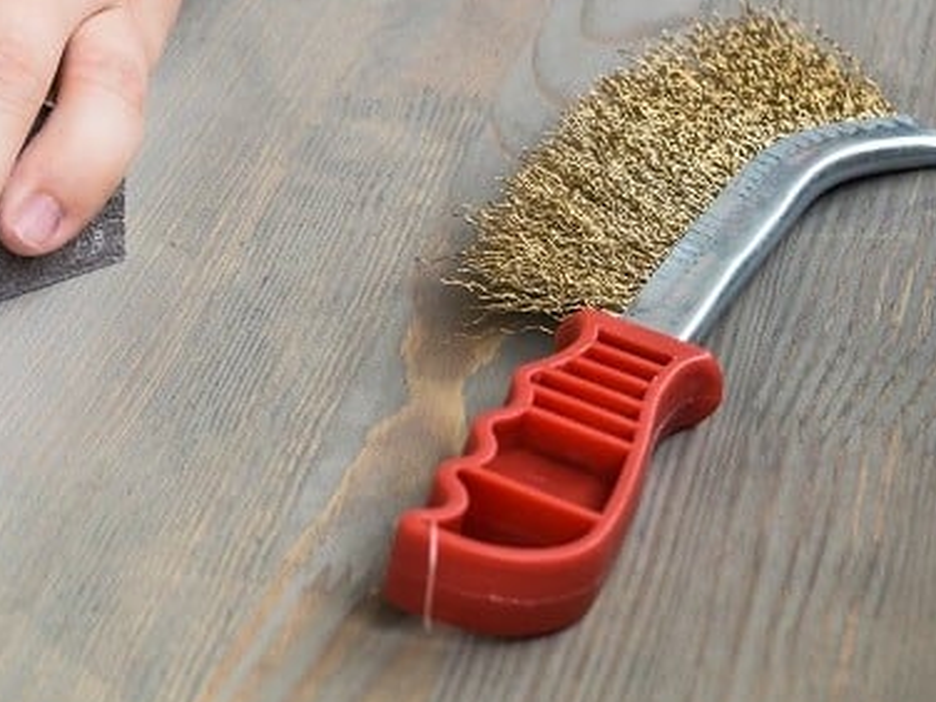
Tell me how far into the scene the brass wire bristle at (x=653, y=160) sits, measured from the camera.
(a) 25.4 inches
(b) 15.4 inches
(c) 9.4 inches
(a) 25.4 inches
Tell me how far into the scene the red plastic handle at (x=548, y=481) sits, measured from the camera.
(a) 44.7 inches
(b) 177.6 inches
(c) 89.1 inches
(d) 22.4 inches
(d) 22.4 inches
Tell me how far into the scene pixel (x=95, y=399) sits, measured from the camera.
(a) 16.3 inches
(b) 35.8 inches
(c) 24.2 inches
(c) 24.2 inches
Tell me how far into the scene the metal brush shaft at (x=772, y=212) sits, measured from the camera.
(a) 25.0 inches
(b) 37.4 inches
(a) 25.0 inches
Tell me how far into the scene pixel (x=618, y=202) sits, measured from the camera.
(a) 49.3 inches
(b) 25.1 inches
(b) 25.1 inches
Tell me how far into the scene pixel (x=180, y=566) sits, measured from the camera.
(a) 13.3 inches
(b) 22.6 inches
(b) 22.6 inches
